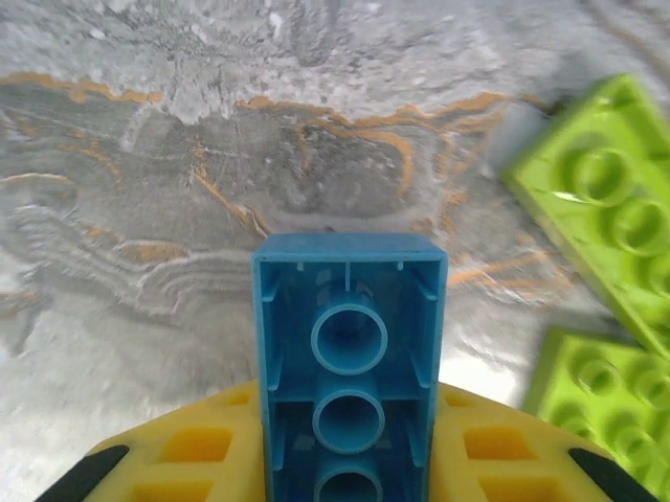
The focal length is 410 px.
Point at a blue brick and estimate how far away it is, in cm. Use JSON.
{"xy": [350, 303], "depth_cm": 6.7}
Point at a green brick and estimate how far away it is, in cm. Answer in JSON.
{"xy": [592, 180], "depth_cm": 9.4}
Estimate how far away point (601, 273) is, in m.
0.097
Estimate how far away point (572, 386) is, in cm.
10.5
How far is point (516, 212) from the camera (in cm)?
10.4
